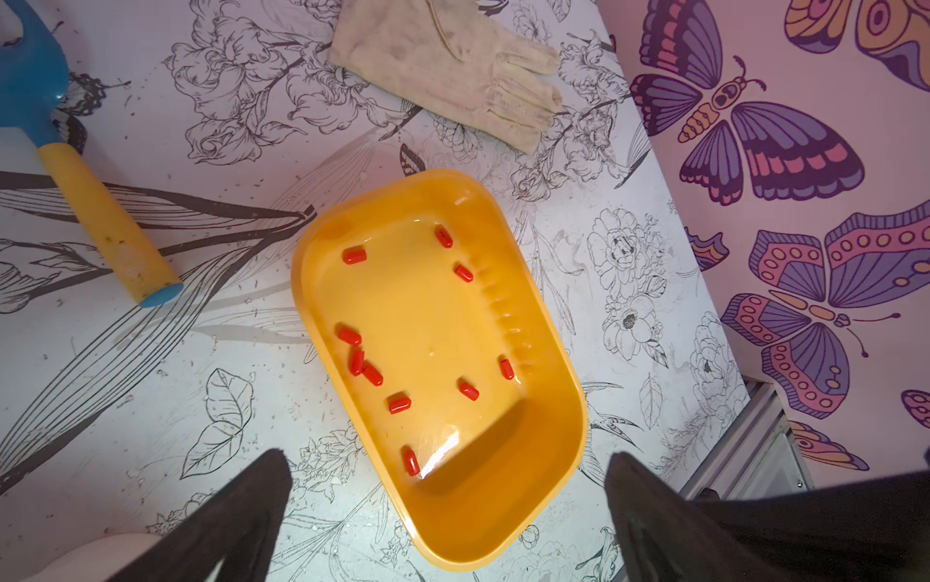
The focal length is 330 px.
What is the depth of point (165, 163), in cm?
23.1
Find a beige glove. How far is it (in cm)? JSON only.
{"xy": [452, 70], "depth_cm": 33.6}
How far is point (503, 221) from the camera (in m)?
0.262
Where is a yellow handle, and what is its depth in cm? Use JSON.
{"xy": [100, 222], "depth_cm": 19.5}
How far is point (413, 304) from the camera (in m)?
0.287
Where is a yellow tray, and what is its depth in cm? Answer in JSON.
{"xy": [433, 313], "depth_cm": 29.4}
